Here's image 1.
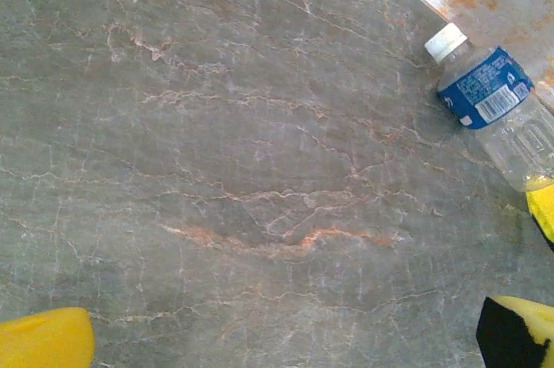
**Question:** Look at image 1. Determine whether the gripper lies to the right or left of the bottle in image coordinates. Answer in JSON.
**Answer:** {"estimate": "left"}

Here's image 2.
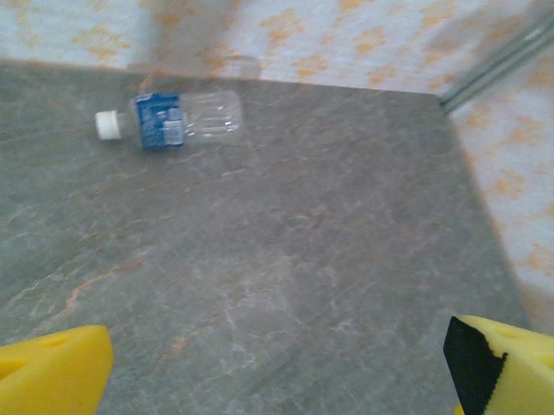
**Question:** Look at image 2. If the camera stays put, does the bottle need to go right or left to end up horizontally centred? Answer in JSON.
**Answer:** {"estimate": "right"}

